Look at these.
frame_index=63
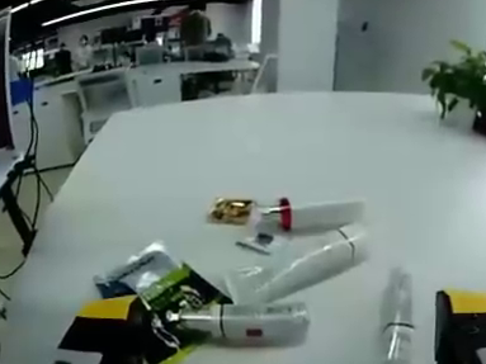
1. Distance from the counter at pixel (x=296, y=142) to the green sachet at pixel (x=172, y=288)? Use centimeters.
49.1
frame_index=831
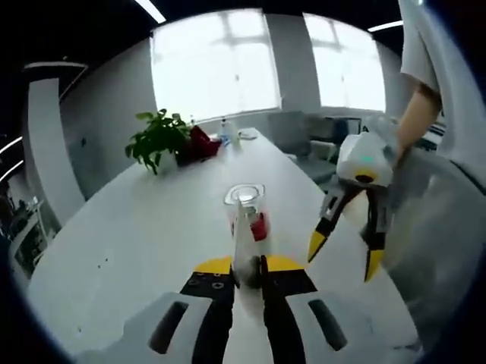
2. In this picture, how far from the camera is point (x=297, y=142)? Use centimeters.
159.8
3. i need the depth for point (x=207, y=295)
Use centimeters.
6.1
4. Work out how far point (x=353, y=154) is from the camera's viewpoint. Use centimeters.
14.4
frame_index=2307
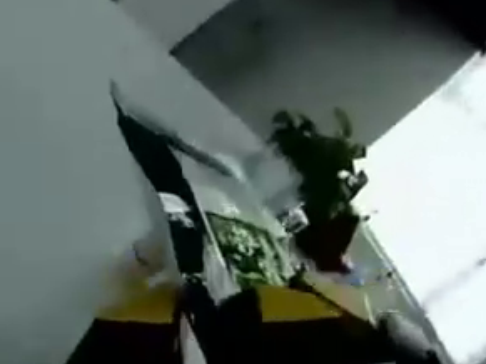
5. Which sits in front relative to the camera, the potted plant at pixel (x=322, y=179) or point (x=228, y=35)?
potted plant at pixel (x=322, y=179)
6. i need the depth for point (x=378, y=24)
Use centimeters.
277.4
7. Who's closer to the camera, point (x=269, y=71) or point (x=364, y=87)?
point (x=364, y=87)
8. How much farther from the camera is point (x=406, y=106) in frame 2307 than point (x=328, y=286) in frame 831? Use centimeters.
230.8
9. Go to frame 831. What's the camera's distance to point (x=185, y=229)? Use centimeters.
36.9
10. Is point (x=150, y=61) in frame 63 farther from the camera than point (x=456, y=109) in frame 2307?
Yes
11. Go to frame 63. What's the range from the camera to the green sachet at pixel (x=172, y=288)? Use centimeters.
29.6
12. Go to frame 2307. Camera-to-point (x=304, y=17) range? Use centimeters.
314.7
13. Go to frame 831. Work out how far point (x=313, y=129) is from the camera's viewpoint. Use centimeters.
221.0
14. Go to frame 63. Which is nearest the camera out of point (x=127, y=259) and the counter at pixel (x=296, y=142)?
point (x=127, y=259)
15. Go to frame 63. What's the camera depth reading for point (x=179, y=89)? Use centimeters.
226.4
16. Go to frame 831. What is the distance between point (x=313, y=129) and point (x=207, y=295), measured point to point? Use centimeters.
253.9
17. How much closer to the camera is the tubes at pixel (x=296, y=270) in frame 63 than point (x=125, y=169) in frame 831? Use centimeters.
181.8
